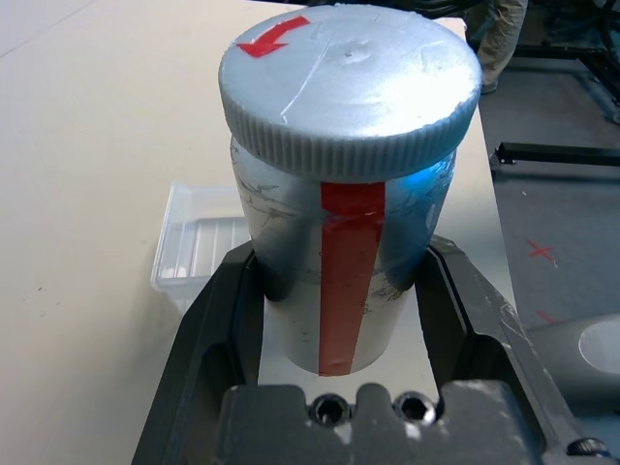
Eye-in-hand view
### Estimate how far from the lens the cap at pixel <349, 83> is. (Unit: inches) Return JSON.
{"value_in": 2.7}

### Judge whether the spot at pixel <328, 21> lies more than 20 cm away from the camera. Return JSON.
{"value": false}

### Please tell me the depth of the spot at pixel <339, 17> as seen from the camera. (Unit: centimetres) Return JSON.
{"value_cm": 8.4}

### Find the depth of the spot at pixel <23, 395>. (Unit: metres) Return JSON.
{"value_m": 0.215}

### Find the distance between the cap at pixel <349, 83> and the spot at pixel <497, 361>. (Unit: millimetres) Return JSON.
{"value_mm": 61}

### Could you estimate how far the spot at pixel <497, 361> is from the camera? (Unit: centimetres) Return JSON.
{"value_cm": 7.5}

